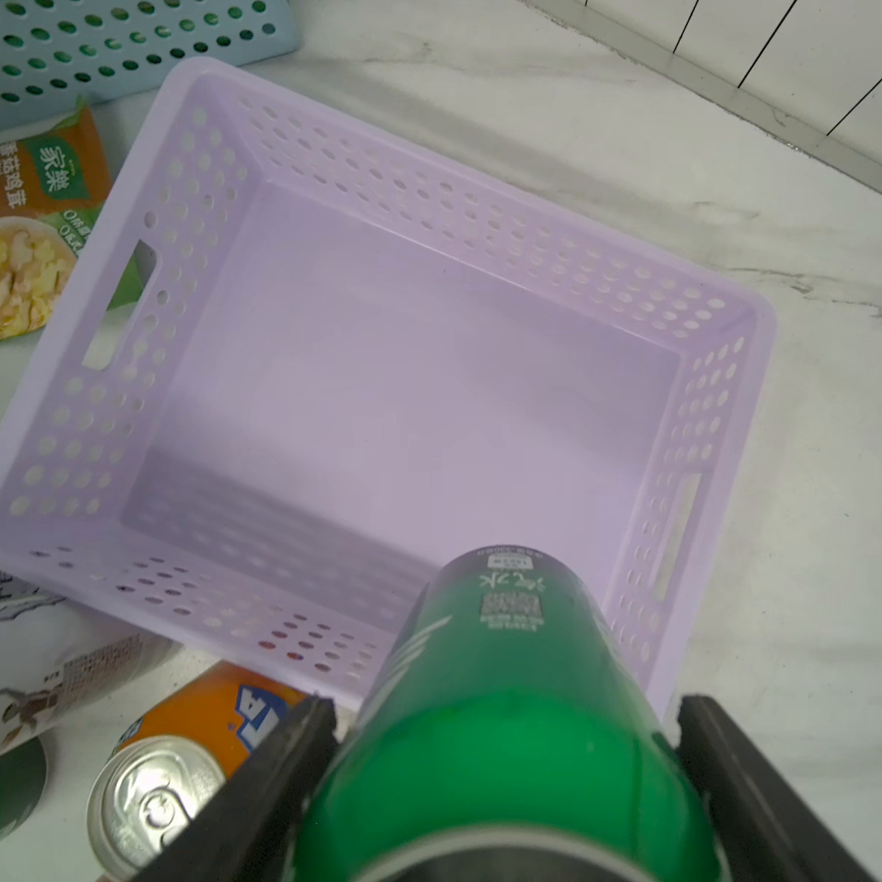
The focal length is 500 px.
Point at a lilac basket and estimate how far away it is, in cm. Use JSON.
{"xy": [410, 373], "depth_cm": 33.1}
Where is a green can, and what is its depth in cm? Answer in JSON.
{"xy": [508, 771], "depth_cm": 6.1}
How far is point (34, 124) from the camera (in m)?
0.330
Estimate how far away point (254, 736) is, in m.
0.218
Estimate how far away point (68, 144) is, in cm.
32.0
